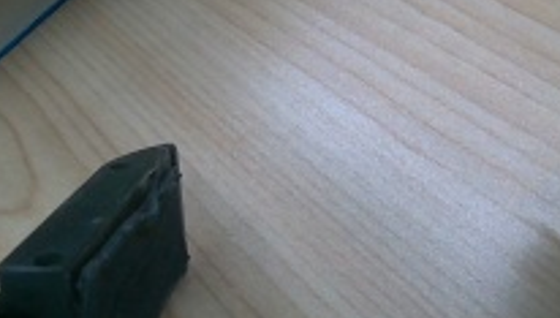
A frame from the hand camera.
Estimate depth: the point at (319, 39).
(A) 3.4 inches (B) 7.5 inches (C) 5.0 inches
C
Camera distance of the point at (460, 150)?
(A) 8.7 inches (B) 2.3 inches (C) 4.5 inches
C
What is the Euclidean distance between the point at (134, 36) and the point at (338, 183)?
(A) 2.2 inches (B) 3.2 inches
A
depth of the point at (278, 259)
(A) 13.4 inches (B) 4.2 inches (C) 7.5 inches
B
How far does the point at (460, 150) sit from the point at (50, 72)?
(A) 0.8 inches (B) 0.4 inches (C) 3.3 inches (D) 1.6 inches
C
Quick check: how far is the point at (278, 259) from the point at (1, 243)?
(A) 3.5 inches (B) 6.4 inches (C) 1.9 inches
C
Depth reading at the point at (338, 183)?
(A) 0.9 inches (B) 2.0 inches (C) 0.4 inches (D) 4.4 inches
D
